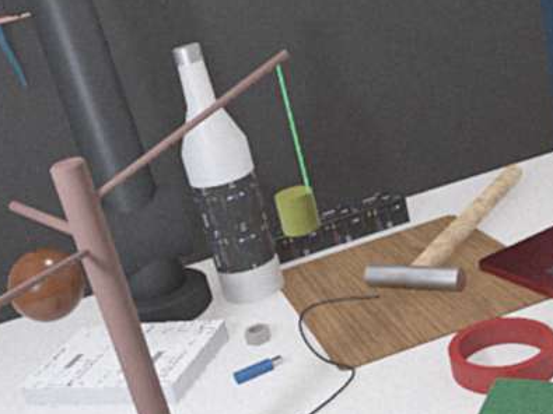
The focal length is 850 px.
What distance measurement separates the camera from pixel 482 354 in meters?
0.780

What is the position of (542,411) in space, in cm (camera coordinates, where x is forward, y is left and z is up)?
(62.5, -19.6, -15.1)

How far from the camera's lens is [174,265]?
1.012 metres

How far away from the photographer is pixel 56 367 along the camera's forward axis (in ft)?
3.020

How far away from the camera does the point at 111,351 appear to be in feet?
3.030

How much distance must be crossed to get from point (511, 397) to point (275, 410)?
22.5 centimetres

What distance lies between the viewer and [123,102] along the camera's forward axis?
97.8 cm

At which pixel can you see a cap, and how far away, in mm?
(297, 211), 618 mm

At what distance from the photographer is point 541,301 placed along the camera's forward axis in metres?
0.844

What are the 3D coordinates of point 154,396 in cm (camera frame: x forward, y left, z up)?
(63.6, 9.2, -14.3)

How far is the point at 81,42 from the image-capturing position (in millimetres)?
944

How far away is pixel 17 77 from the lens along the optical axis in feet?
4.110
